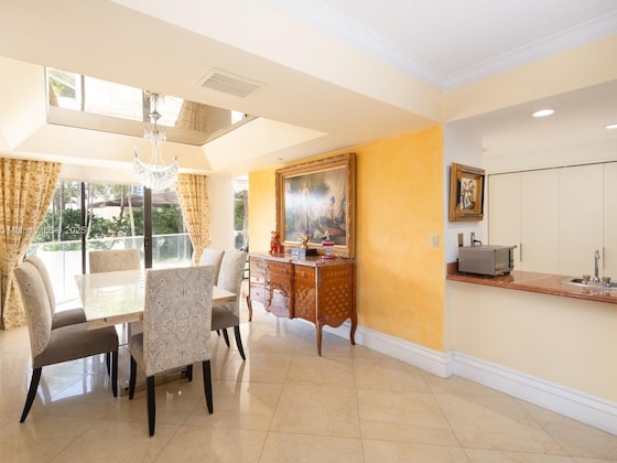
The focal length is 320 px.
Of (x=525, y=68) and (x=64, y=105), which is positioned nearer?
(x=525, y=68)

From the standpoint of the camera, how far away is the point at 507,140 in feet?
11.5

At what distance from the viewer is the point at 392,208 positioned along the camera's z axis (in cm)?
332

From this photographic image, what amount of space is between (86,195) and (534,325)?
569 cm

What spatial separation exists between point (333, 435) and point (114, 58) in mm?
2555

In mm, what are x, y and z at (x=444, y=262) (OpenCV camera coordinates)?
(1203, 279, 2912)

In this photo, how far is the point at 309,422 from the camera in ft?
7.25

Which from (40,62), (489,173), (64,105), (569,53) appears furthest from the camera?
(489,173)

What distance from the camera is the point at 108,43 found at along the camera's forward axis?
1539 millimetres

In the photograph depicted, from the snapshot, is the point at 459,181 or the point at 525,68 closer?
the point at 525,68

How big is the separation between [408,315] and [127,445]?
2479 mm

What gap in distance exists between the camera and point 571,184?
154 inches

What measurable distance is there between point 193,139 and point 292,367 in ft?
11.8

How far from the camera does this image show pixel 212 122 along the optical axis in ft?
16.5

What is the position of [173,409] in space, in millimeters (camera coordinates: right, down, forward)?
(-989, 1299, 2324)

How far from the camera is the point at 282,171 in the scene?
4.59 meters

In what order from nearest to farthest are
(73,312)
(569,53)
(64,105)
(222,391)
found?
(569,53) → (222,391) → (73,312) → (64,105)

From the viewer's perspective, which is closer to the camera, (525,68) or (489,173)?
(525,68)

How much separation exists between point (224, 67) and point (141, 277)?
2505 millimetres

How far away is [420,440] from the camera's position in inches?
80.8

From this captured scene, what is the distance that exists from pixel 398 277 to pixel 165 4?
2.83 m

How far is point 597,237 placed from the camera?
12.2 feet

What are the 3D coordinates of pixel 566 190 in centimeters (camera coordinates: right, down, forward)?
(305, -49, 393)
